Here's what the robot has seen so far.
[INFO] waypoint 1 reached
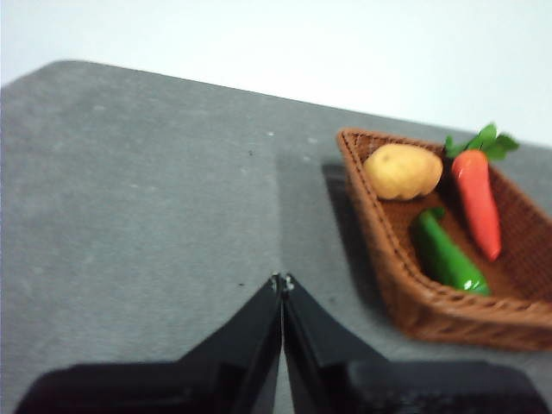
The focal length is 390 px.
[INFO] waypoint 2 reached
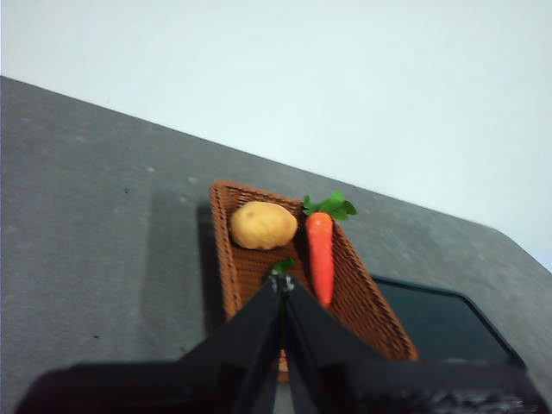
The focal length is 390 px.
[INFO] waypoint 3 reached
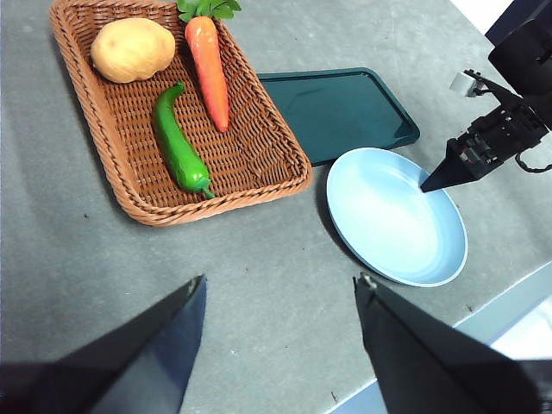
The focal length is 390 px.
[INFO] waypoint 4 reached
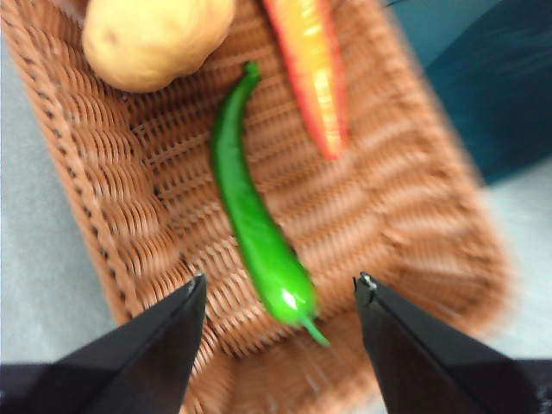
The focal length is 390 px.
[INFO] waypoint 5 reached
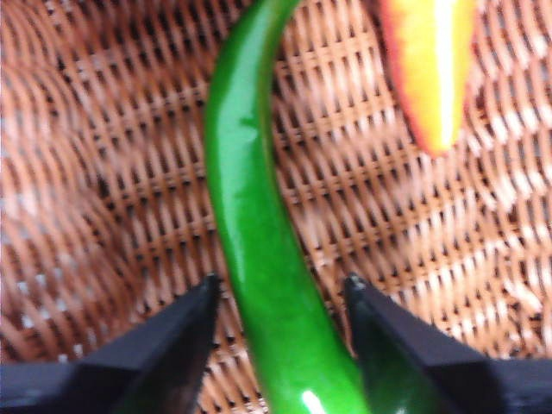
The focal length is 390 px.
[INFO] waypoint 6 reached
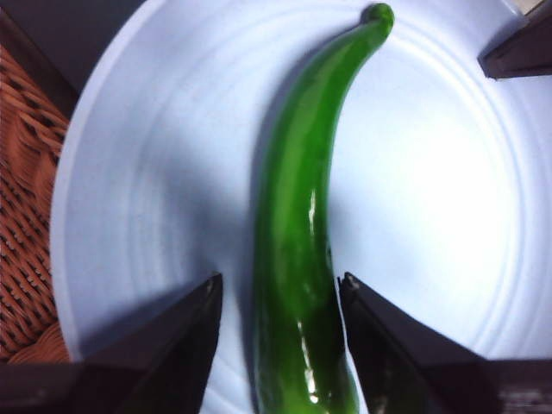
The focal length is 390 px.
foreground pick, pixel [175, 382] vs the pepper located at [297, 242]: Pixel [175, 382]
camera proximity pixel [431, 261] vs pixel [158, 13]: Pixel [158, 13]
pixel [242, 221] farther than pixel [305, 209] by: 26 mm
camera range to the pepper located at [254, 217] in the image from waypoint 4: 219 mm
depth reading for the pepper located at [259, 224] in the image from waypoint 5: 115 mm
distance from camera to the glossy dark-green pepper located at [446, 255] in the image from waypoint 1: 322 mm
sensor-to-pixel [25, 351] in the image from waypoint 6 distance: 199 mm
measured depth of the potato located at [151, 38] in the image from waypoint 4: 207 mm
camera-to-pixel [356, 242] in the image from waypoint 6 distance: 179 mm
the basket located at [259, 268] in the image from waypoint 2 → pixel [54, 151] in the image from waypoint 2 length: 316 mm
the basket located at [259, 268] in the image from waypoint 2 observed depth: 476 mm
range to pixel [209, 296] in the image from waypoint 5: 115 mm
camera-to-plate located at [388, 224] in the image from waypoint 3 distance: 498 mm
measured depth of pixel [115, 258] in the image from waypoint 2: 404 mm
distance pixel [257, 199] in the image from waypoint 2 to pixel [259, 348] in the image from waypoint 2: 457 mm
